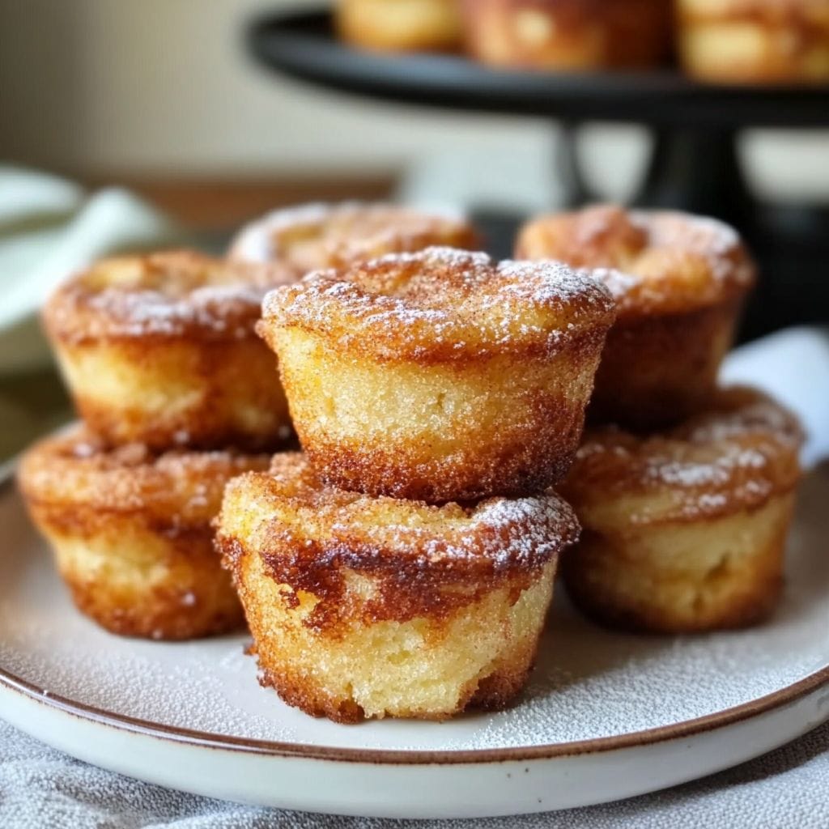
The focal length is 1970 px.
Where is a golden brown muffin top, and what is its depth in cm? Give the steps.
Location: (388, 527)
Edge pixels: (222, 512), (576, 540)
Apparent span = √((576 − 222)² + (540 − 512)²) = 355 px
True span ≈ 5.5 cm
Distance from the camera = focal length × true span ÷ apparent span = 1970 × 5.5 ÷ 355 = 30.5 cm
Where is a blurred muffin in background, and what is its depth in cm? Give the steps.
Location: (345, 234)
Edge pixels: (231, 244), (472, 227)
Apparent span = √((472 − 231)² + (244 − 227)²) = 242 px
True span ≈ 4.9 cm
Distance from the camera = focal length × true span ÷ apparent span = 1970 × 4.9 ÷ 242 = 39.9 cm
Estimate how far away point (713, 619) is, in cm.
35.2
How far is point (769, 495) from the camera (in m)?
0.348
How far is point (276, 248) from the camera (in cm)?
39.5
